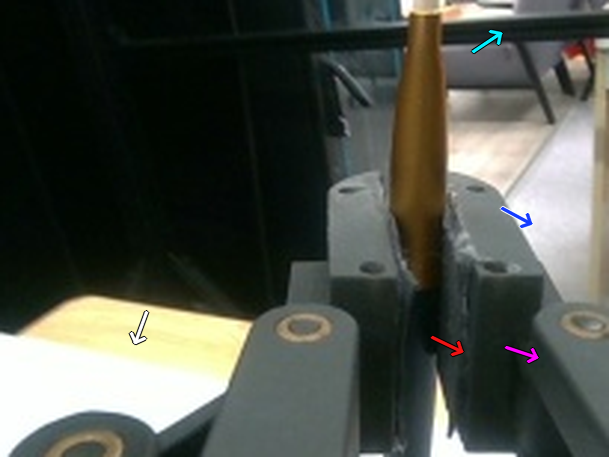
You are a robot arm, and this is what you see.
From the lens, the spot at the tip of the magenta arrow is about 7.2 cm away.
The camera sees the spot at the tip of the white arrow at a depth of 57.5 cm.
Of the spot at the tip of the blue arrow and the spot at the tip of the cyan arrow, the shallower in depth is the spot at the tip of the cyan arrow.
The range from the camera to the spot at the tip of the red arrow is 8.3 cm.
